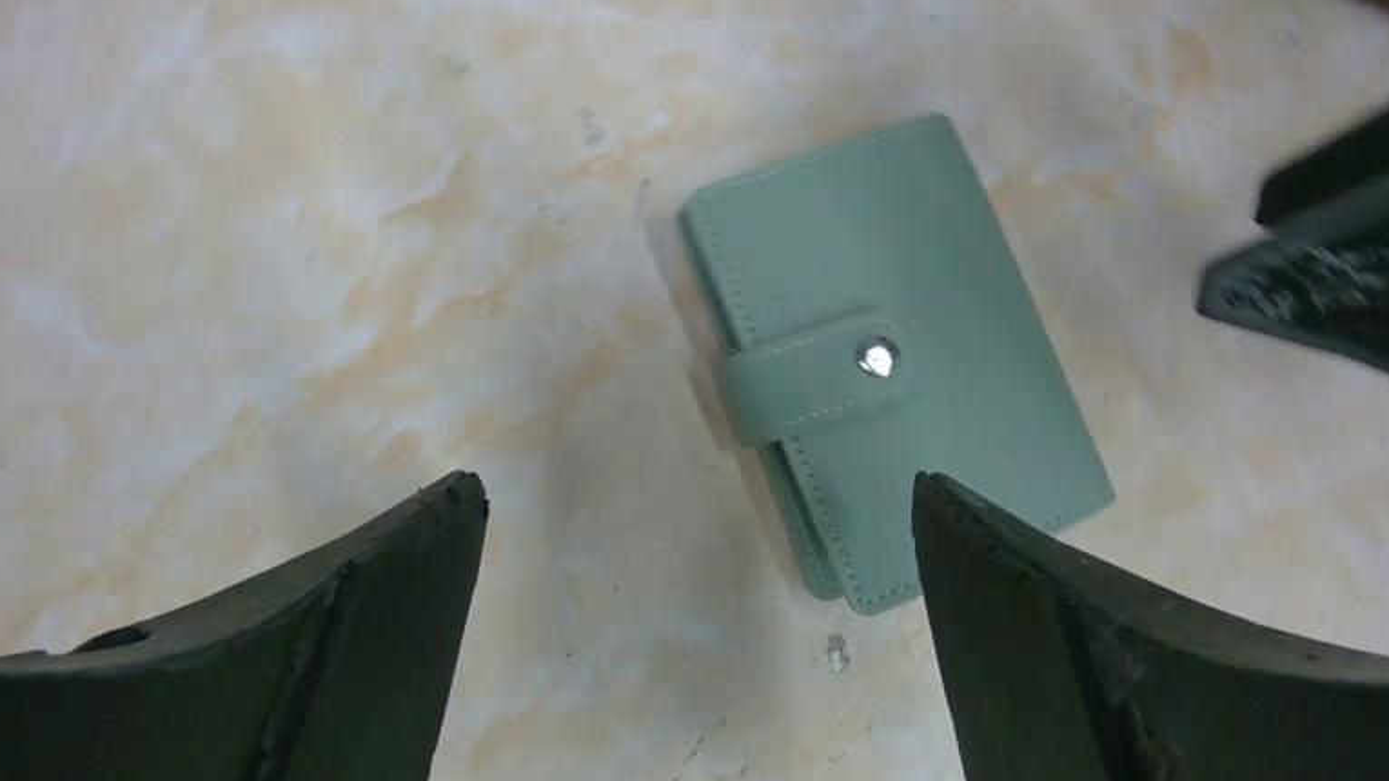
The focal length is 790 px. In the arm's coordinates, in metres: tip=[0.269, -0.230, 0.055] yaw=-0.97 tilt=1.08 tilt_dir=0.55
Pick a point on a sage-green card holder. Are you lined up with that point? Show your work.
Sage-green card holder: at (894, 378)
Spot straight below the gripper: (678, 508)
Gap right in the image ≈ 0.047 m
Gap up in the image ≈ 0.028 m
Image right, in the arm's axes = (cos(yaw), sin(yaw)) = (cos(-0.97), sin(-0.97)) = (0.565, -0.825)
Image up, in the arm's axes = (-sin(yaw), cos(yaw)) = (0.825, 0.565)
Move = gap right · image right + gap up · image up = 0.047 · (0.565, -0.825) + 0.028 · (0.825, 0.565) = (0.050, -0.023) m
Goal = tip + move = (0.269, -0.230) + (0.050, -0.023) = (0.319, -0.253) m
Distance to move = √(0.050² + (-0.023)²) = 0.055 m
Lined up (within 0.02 m)? 0.055 ≥ 0.02, so no
